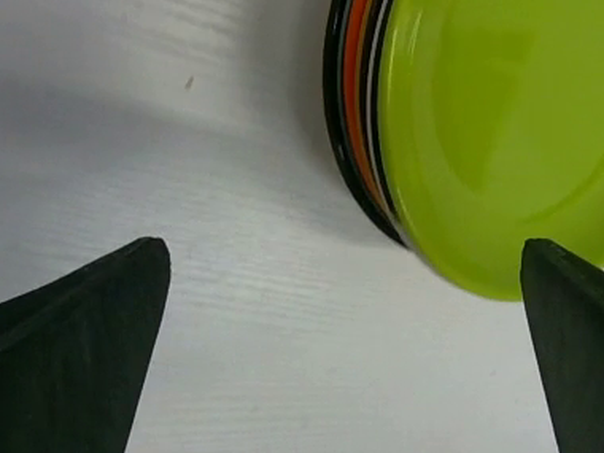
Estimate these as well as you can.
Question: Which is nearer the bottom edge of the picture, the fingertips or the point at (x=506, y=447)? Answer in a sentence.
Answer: The point at (x=506, y=447) is closer to the bottom edge than the fingertips.

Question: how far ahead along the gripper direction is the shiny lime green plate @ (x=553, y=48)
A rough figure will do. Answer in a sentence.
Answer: Projected onto the approach axis, the distance from the fingertips to the shiny lime green plate @ (x=553, y=48) comes to 97 millimeters.

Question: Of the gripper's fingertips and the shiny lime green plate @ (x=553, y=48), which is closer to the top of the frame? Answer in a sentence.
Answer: The shiny lime green plate @ (x=553, y=48) is nearer the top of the frame than the gripper's fingertips.

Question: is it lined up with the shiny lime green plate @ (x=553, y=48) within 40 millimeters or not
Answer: no

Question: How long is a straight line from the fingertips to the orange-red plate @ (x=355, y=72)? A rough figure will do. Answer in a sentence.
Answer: Measured at the fingertips, my distance to the orange-red plate @ (x=355, y=72) is 51 millimeters.

